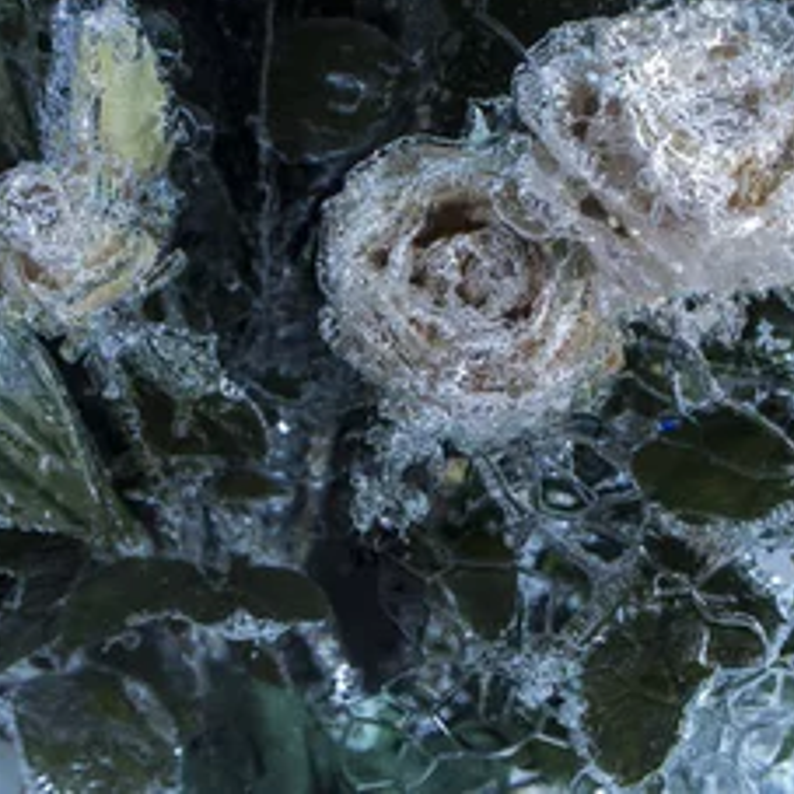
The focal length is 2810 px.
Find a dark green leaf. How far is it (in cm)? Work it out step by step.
Pixel: (183, 596)
Endpoints: (64, 603), (323, 592)
Apparent size = sqrt((323 - 64)**2 + (603 - 592)**2) = 259 px
Physical size ~ 4.8 cm
Depth = focal length * physical size / apparent size = 2810 * 4.8 / 259 = 52.1 cm
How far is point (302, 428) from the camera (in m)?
0.547
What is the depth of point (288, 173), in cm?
53.8
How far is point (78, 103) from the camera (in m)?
0.483
